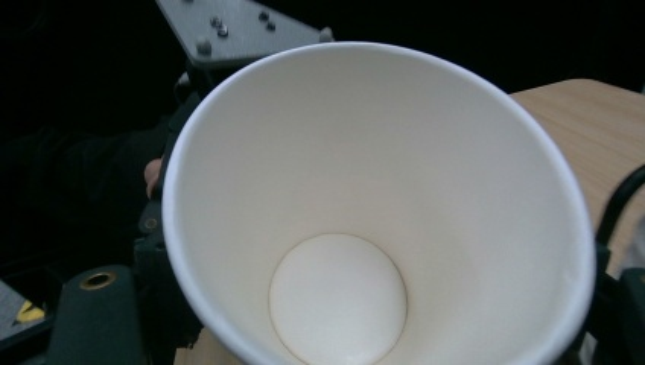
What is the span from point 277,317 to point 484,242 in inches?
2.86

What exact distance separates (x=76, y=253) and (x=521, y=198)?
0.446 meters

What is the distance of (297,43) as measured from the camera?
0.508ft

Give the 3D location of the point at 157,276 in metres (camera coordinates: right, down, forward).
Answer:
(-0.032, 0.018, 0.064)

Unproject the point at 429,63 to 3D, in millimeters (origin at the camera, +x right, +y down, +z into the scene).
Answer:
(27, -30, 82)

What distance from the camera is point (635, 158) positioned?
13.40 inches

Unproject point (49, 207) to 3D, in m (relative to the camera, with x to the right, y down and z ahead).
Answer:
(-0.255, 0.024, 0.307)

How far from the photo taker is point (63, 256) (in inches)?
14.46

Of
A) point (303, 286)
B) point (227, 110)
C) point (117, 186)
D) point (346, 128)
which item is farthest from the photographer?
point (117, 186)

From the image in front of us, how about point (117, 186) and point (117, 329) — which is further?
point (117, 186)

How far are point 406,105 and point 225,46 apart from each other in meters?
0.092

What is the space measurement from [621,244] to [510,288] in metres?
0.272

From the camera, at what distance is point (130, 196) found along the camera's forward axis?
276mm

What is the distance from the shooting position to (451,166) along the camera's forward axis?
92mm

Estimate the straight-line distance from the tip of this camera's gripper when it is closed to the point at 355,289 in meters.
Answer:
0.037

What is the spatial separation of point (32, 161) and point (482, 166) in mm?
372

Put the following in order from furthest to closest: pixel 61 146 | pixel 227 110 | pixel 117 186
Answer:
pixel 61 146 > pixel 117 186 > pixel 227 110

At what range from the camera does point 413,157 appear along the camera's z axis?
0.327 ft

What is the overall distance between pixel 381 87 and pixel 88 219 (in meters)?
0.328

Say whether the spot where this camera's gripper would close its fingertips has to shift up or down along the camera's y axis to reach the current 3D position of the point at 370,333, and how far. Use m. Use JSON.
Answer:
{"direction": "down", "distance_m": 0.048}

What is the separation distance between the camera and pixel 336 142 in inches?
4.02

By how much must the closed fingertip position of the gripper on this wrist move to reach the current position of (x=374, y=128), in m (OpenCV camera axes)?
(0.007, -0.023, -0.013)

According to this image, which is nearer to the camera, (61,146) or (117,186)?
(117,186)

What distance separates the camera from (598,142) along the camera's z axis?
1.228ft

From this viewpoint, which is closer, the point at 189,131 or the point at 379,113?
the point at 189,131

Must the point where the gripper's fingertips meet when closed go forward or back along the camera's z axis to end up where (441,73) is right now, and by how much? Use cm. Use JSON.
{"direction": "back", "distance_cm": 3.0}

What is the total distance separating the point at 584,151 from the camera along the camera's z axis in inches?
14.35
